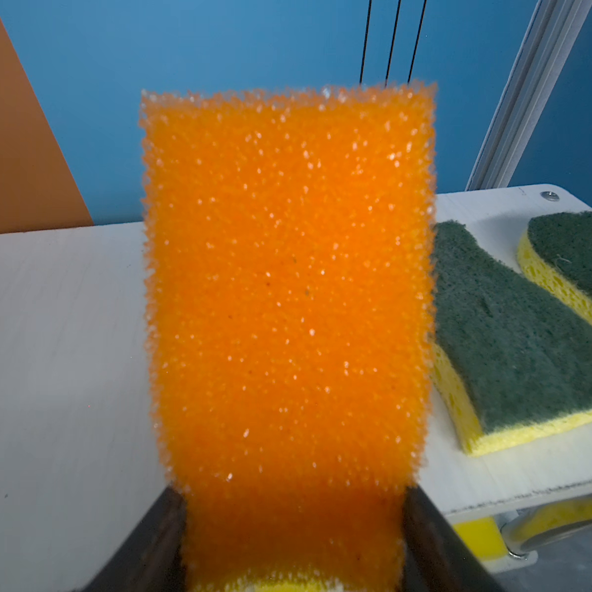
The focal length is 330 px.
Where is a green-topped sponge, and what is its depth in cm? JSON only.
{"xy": [529, 375], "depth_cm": 12.8}
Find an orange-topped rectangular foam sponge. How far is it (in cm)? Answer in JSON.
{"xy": [289, 183], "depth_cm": 7.1}
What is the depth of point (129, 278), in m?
0.201
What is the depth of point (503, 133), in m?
0.515
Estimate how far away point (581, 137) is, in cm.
44.5
